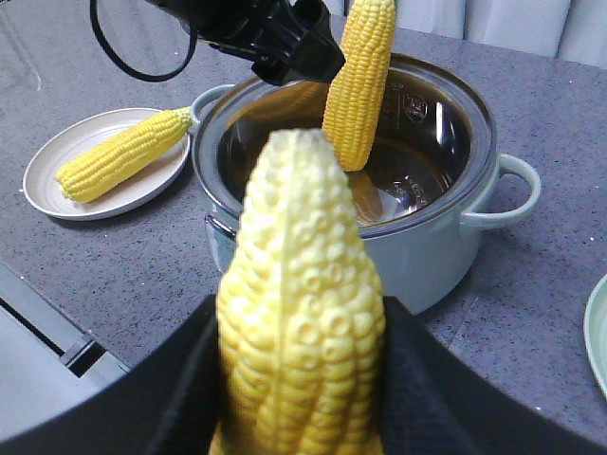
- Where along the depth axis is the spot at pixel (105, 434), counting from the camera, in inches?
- 2.4 in.
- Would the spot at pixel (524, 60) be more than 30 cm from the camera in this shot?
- Yes.
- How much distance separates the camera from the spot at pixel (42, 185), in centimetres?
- 56.0 cm.
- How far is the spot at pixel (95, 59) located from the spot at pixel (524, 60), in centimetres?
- 66.6 cm.
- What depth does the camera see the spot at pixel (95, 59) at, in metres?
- 0.794 m.
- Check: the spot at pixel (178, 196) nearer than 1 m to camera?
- Yes.
